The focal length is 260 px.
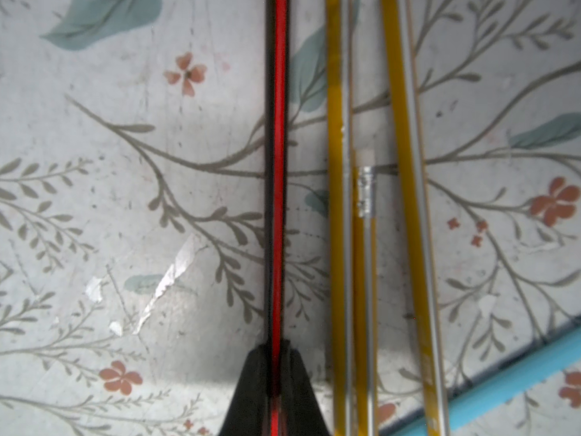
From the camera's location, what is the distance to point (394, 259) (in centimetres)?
9.3

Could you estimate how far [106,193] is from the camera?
3.14 inches

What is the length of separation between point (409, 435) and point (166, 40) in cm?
15.5

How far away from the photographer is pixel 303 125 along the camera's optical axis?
80mm

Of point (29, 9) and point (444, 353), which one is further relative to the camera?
point (444, 353)

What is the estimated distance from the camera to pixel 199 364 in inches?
3.77

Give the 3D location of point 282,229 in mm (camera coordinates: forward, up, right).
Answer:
(87, -3, -3)

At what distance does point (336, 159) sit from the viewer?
0.260 feet

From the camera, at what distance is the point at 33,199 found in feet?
0.257

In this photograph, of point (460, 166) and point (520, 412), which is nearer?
point (460, 166)

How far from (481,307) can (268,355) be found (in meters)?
0.079

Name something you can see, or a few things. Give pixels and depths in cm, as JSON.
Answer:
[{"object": "red pencil", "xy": [277, 148], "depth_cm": 8.0}, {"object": "counter", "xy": [35, 268], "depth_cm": 8.3}]

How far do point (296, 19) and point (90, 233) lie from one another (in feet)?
0.291

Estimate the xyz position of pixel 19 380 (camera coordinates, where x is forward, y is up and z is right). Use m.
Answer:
(0.092, -0.056, -0.100)

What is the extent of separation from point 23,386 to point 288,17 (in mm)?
150

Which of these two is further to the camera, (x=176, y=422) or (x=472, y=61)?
(x=176, y=422)

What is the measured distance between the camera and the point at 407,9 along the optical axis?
0.245ft

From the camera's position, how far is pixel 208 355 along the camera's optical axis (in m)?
0.095
